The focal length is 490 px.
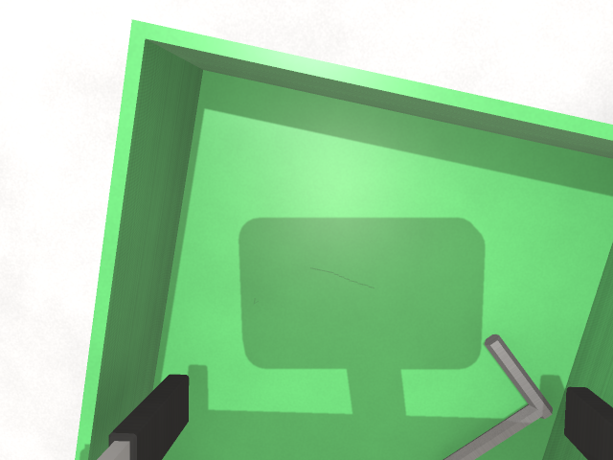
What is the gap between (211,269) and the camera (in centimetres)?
15.5

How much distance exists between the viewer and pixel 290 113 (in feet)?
0.474

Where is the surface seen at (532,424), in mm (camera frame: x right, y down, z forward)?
(74, 64, 158)

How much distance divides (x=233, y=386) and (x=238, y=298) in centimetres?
3.0

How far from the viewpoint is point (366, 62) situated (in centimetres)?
14.4

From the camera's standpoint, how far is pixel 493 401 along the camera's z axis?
0.157 m

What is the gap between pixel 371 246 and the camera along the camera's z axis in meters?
0.150

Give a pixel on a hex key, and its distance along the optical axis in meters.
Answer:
(516, 419), 0.154 meters

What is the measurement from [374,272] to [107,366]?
0.079 metres

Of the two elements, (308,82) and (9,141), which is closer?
(308,82)

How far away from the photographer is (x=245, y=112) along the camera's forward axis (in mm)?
145

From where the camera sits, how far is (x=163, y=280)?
0.149 meters

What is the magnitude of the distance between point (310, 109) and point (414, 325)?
74mm

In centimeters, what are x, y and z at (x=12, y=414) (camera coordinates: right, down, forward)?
(-10.0, 6.3, 17.1)

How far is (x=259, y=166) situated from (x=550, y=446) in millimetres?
131

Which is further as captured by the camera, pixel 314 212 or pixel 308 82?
pixel 314 212

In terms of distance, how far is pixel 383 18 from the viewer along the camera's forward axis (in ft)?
0.463
